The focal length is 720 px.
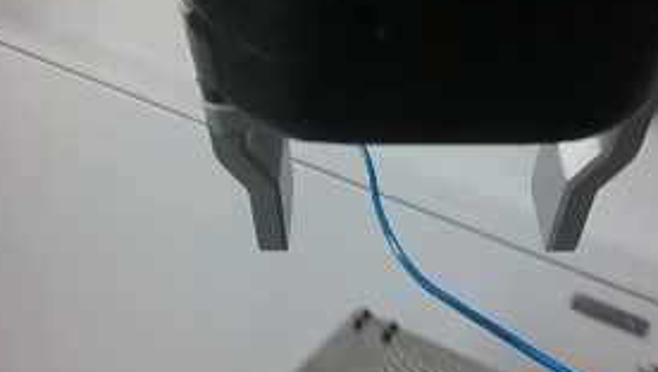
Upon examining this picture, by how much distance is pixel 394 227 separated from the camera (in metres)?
1.188

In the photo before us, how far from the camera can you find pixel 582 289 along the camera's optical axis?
1106 mm

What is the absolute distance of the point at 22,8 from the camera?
1635 mm

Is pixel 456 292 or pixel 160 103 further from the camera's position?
pixel 160 103

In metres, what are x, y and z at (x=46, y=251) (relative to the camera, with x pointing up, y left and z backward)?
(-0.127, 0.543, -1.427)

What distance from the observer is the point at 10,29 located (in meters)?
1.439

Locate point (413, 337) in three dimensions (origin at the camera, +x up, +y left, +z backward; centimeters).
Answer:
(-15.1, -8.5, -71.7)

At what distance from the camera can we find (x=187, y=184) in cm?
130.4

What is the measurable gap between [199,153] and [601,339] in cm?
73.8

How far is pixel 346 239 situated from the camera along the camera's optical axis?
122.2 centimetres

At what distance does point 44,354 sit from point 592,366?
103.5 centimetres

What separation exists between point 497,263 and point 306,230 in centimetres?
32.7

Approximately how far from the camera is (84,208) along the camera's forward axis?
54.49 inches

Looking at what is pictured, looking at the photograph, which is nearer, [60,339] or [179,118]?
[179,118]

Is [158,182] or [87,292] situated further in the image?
[87,292]

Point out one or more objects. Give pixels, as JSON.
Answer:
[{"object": "blue cable", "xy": [447, 296]}]

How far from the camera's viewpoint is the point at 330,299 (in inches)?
49.15
